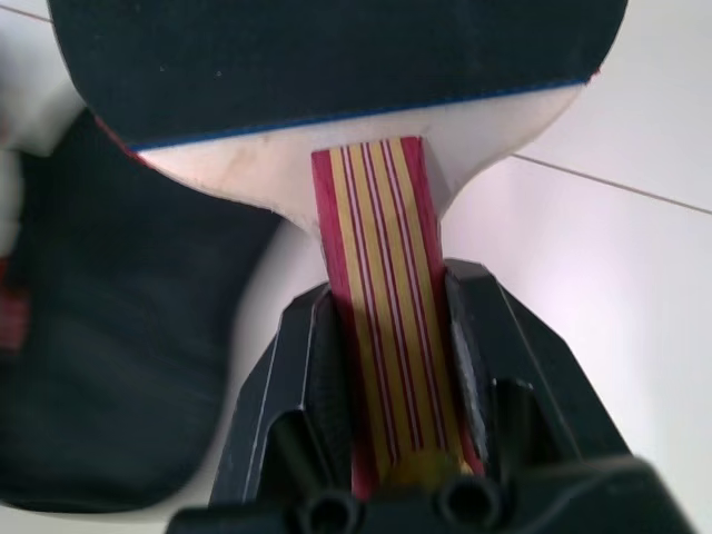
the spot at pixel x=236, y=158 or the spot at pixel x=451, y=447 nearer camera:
spot at pixel x=451, y=447
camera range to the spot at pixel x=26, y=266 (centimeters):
21
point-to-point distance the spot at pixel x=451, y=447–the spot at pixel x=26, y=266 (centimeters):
22
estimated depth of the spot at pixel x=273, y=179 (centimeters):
10
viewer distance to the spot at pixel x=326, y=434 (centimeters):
7
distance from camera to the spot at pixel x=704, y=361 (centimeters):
20
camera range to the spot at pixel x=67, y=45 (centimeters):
10
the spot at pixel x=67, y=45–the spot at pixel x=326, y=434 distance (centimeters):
10
